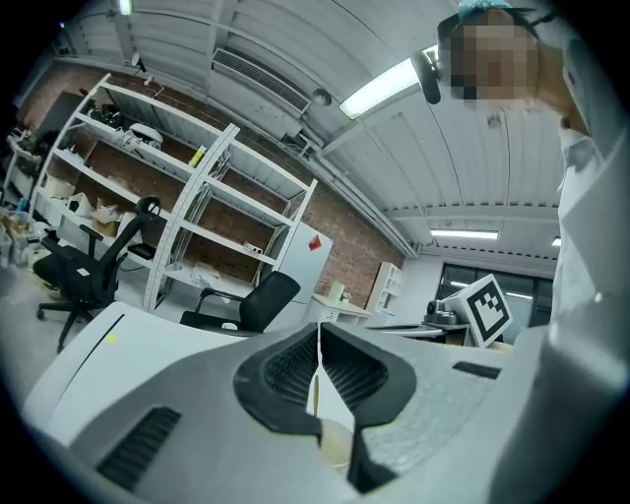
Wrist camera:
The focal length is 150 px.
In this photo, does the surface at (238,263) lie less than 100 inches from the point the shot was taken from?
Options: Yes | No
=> Yes
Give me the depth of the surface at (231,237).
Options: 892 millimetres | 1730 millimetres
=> 1730 millimetres
